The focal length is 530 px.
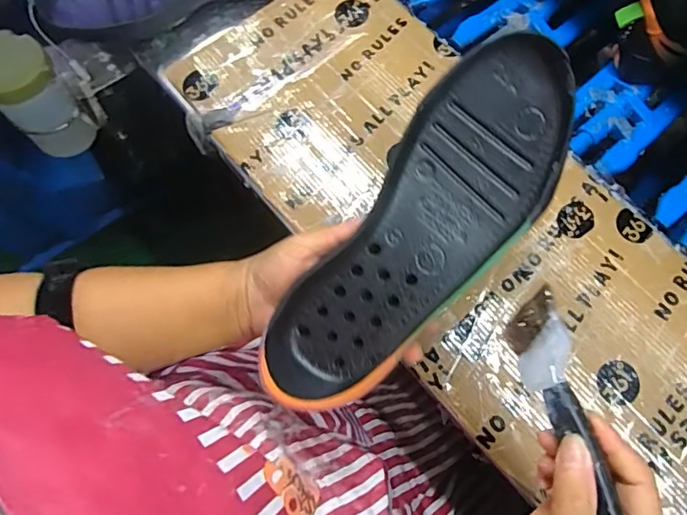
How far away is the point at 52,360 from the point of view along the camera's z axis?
27.6cm

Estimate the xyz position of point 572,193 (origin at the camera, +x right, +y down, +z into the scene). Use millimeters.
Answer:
(204, -57, 444)

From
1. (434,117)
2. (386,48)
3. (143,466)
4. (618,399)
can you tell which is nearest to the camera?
(143,466)

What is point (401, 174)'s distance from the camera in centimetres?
34.7

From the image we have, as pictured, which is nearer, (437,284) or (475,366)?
(437,284)

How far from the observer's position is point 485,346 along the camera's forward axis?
1.362 ft

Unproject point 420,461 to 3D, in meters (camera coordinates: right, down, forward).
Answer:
(0.085, 0.218, 0.574)

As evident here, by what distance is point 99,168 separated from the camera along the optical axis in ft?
3.716

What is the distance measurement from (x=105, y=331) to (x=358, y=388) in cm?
16.7

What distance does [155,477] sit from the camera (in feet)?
0.832

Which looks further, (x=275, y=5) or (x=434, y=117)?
(x=275, y=5)

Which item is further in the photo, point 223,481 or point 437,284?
point 437,284

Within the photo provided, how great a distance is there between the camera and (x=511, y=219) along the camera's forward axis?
1.116ft

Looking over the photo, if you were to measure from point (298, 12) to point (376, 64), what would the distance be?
0.103 metres

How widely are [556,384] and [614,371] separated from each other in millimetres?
160

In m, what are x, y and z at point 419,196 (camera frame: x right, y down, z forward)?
(0.053, -0.042, 0.354)

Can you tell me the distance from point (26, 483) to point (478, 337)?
0.985 feet

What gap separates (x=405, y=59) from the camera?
0.508 meters

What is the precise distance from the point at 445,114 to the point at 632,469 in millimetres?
234

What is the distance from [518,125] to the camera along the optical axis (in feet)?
1.103

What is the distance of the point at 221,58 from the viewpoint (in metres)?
0.536

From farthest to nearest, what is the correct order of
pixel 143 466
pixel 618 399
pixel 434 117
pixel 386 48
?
pixel 386 48 > pixel 618 399 > pixel 434 117 > pixel 143 466
